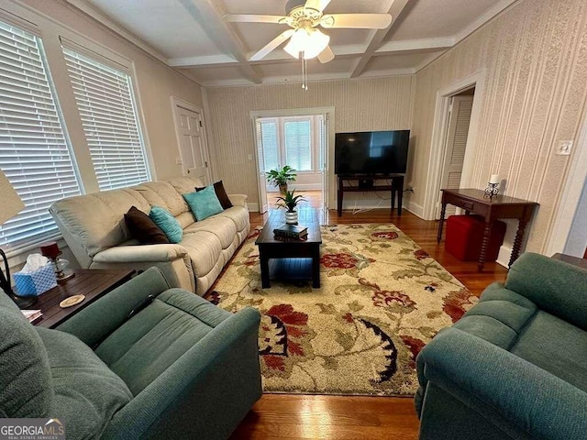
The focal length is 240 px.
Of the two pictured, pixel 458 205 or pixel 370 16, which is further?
pixel 458 205

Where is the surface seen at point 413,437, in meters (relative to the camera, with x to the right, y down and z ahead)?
(0.53, 0.97, 1.07)

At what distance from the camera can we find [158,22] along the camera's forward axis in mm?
2510

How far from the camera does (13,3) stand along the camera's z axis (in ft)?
5.52

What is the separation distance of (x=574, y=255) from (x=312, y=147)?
21.1 ft

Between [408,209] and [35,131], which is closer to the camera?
[35,131]

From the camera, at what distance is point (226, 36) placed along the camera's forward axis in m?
2.63

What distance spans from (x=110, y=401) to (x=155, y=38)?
364cm

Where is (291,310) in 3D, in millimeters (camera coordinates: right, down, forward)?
(-18, 721, 1918)

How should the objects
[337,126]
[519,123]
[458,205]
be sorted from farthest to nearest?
[337,126] → [458,205] → [519,123]

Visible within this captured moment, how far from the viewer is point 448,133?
143 inches

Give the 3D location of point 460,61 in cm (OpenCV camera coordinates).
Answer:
(216, -204, 309)

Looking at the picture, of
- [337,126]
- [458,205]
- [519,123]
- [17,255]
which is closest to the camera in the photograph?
[17,255]

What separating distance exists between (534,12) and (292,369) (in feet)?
11.4

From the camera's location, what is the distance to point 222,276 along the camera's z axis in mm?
2510

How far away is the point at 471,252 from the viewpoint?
2602mm

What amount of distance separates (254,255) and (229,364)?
2.10 m

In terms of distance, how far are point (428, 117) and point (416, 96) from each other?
0.67 metres

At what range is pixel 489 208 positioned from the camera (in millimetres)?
2219

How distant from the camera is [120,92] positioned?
273cm

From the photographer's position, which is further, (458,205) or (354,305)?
(458,205)

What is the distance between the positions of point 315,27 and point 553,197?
8.07 ft

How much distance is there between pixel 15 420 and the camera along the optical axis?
45 centimetres
